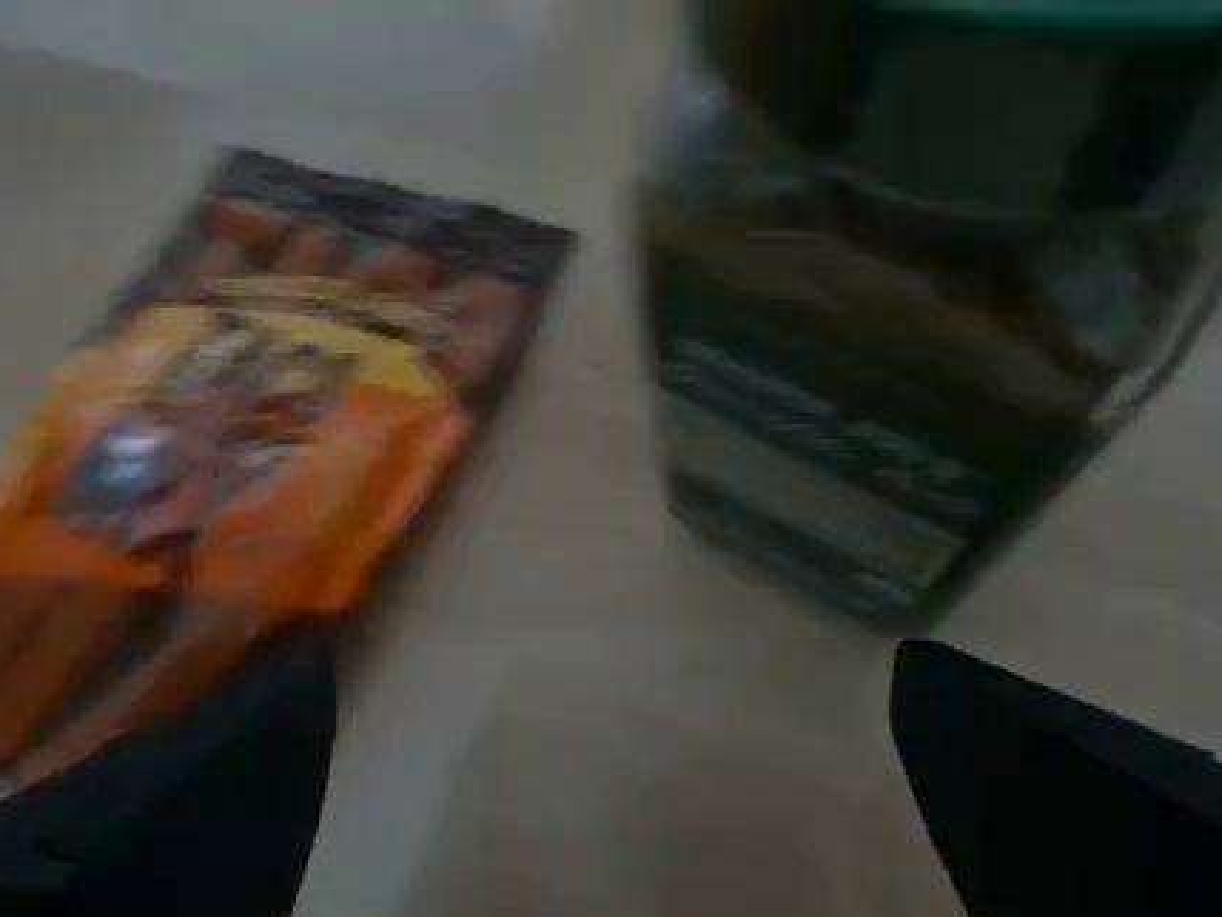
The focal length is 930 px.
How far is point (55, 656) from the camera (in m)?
0.132
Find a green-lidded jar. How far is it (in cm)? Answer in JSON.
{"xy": [912, 380], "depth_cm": 7.6}
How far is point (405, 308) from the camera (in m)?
0.167
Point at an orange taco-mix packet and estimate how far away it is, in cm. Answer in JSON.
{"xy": [237, 445], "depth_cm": 15.3}
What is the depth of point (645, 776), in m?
0.135
